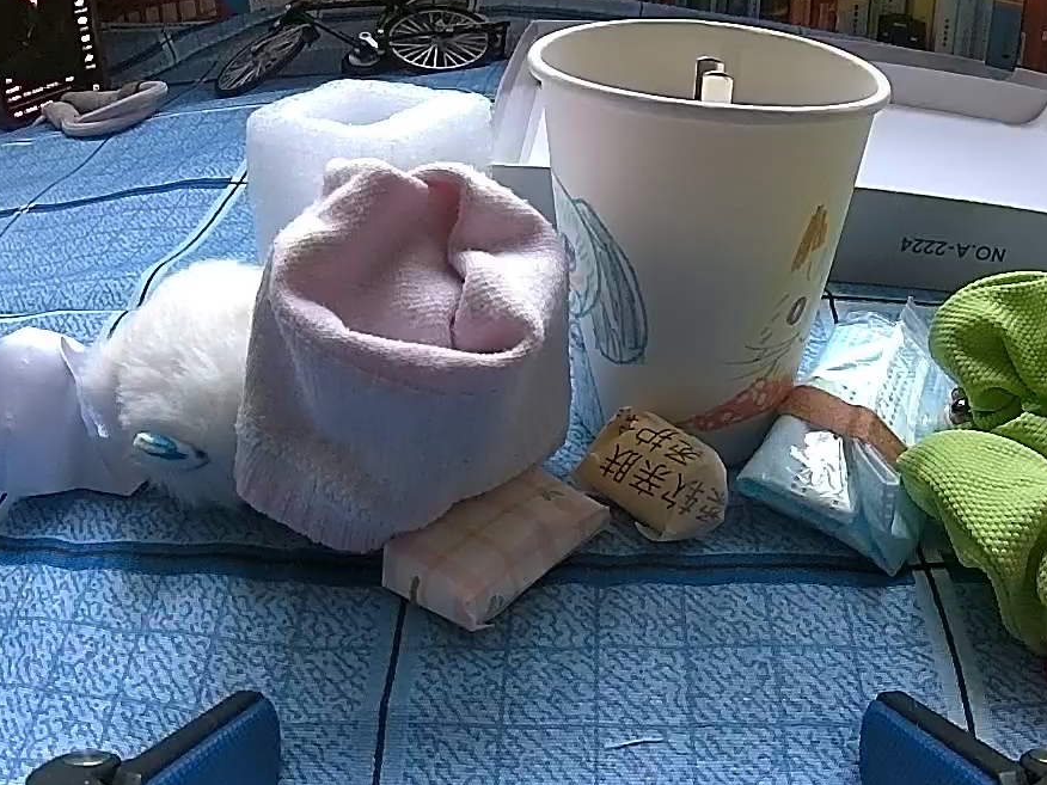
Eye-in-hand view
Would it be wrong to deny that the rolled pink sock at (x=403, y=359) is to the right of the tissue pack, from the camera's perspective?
no
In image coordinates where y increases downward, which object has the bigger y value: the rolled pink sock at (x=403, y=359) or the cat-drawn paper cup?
the rolled pink sock
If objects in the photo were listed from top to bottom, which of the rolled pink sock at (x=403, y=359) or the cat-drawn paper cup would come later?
the rolled pink sock
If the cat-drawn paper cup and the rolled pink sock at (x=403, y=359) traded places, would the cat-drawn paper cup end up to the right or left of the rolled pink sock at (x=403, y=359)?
left
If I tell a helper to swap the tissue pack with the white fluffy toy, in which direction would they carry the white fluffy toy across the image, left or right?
right
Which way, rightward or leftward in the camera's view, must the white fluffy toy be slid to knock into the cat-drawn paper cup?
rightward
